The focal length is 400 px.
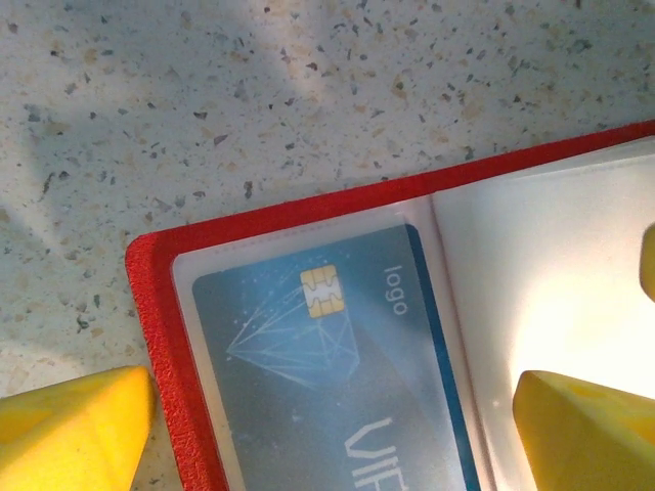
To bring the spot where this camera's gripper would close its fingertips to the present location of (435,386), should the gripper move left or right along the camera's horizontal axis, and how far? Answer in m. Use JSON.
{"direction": "right", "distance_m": 0.025}

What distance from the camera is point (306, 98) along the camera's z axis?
0.10 metres

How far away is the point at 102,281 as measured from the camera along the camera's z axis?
97 millimetres

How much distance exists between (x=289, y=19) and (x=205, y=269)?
2.62 inches

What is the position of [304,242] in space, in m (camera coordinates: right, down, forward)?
(-0.005, 0.000, 0.093)

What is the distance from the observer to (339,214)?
0.10m

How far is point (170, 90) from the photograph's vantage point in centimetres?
9.8

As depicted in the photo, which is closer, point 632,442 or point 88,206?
point 632,442

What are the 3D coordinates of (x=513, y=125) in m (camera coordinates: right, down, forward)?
(0.051, -0.033, 0.108)

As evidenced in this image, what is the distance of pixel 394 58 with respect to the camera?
10.4cm

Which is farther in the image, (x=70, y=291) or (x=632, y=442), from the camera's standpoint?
(x=70, y=291)

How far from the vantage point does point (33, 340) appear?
0.10m

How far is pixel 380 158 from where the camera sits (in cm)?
10.4

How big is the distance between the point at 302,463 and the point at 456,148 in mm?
88

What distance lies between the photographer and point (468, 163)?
10.4 cm

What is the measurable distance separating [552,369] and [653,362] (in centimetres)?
2.6

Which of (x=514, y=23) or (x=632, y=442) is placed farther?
(x=514, y=23)

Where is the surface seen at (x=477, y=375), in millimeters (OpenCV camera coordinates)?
(37, 33, 99)

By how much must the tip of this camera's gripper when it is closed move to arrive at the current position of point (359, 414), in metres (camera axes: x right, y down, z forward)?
(0.006, 0.006, 0.000)

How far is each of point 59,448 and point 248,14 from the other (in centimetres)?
10.1

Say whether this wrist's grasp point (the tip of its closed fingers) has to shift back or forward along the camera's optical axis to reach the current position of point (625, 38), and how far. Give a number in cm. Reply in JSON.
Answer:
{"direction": "forward", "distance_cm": 1.7}

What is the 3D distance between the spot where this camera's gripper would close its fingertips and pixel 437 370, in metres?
0.03

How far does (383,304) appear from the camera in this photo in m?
0.09

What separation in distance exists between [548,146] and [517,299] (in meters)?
0.04

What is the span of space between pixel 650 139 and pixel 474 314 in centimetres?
7.0
